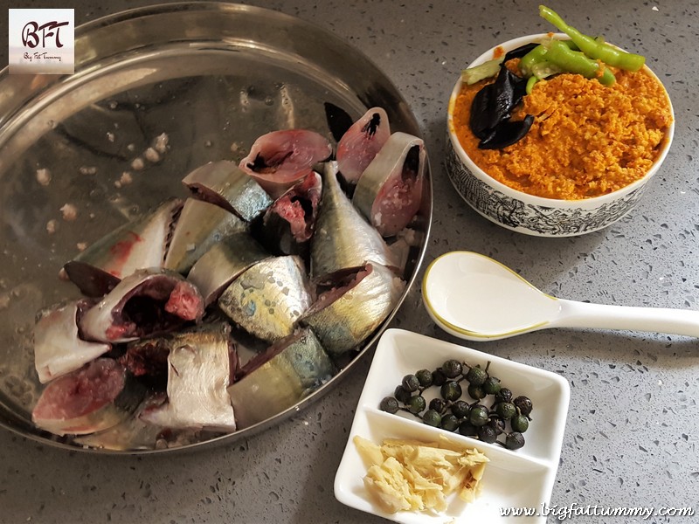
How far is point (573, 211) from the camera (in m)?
0.36
